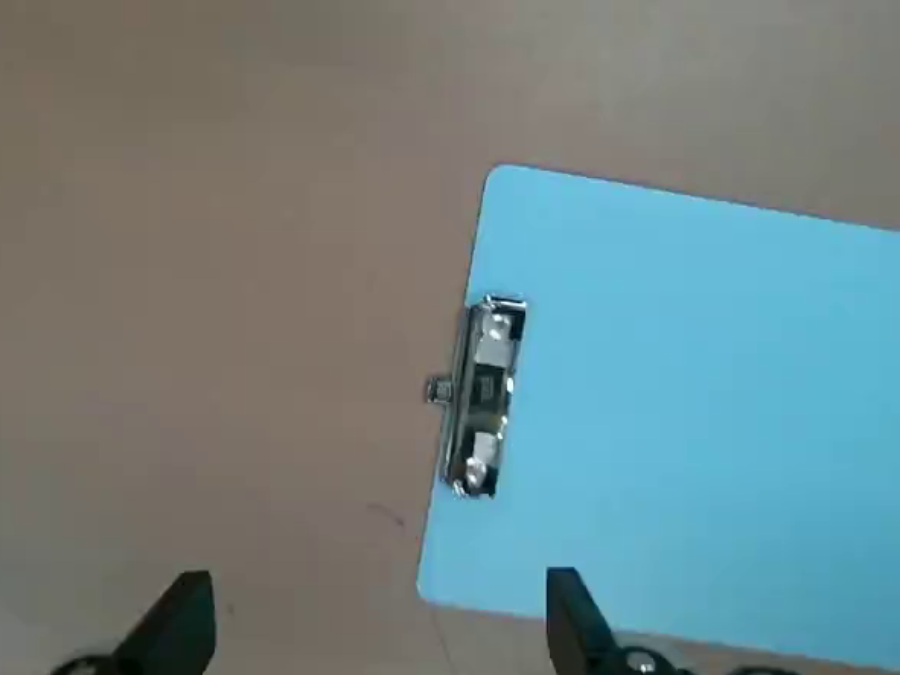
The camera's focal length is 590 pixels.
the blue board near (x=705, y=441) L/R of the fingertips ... Right.
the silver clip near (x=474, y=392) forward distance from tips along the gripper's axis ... 13.1 centimetres.
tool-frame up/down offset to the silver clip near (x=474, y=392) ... Up: 2.8 centimetres.
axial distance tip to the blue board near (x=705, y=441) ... 13.9 centimetres.
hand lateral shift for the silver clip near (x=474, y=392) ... Right: 3.5 centimetres.
